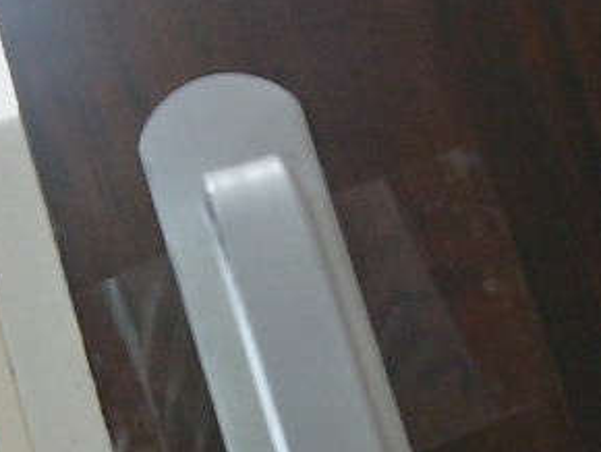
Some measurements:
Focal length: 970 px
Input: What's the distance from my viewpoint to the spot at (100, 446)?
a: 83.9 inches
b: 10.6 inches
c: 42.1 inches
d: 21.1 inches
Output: b
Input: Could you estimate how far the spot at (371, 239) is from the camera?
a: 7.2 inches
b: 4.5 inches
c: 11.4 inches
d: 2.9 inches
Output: a
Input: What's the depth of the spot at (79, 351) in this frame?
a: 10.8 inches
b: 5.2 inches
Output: a
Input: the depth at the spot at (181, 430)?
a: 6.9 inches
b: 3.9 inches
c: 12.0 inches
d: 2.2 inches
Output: a
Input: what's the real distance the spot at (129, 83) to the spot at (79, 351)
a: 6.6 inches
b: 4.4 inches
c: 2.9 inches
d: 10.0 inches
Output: b
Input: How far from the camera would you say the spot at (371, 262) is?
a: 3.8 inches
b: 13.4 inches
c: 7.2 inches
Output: c
